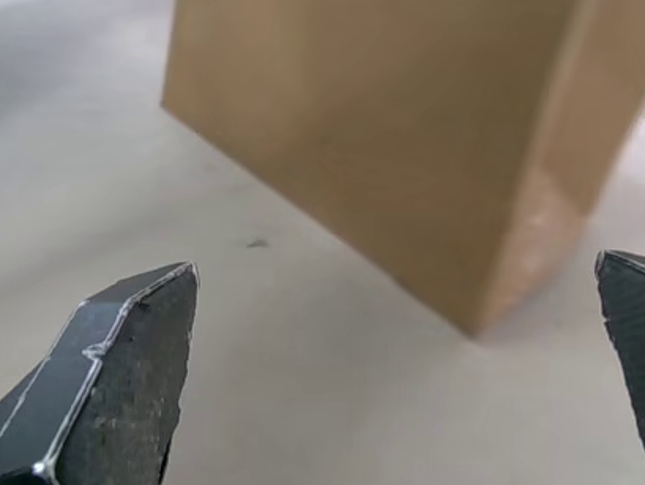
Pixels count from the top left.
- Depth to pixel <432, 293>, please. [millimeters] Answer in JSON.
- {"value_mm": 245}
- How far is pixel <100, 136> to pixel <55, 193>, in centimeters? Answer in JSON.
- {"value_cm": 4.1}
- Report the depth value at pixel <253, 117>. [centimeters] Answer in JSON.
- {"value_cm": 27.9}
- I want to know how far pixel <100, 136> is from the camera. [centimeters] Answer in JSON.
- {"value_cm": 30.1}
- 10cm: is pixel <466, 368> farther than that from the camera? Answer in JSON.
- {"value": true}
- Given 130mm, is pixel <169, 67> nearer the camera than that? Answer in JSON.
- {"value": false}
